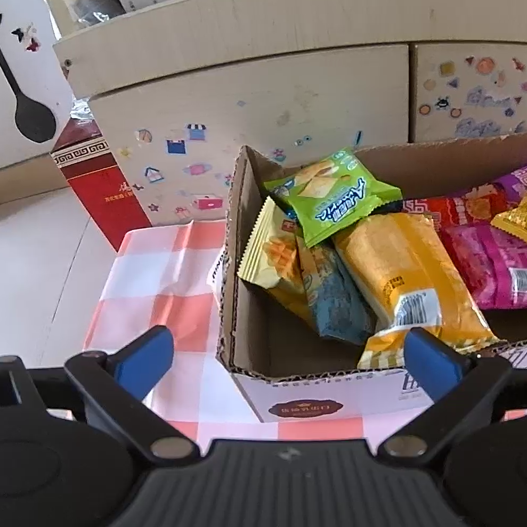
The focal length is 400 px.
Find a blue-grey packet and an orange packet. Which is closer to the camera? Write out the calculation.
Blue-grey packet: at (337, 300), depth ≈ 21.9 cm
Orange packet: at (406, 274), depth ≈ 19.8 cm
Comparison: 19.8 < 21.9
Answer: orange packet
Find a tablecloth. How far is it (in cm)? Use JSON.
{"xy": [166, 264], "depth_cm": 35.7}
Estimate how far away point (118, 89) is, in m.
0.29
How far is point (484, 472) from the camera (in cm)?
5.0
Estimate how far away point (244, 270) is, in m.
0.23
